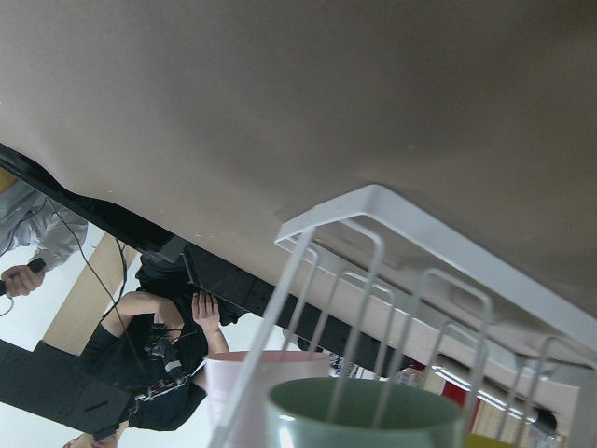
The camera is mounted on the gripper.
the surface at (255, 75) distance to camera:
14.3 cm.
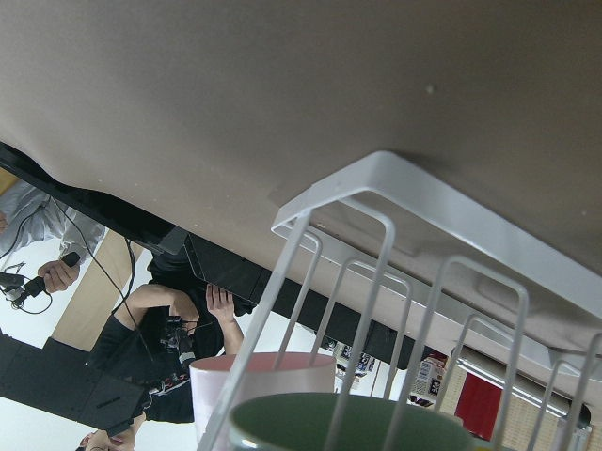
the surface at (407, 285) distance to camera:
27.9 cm.
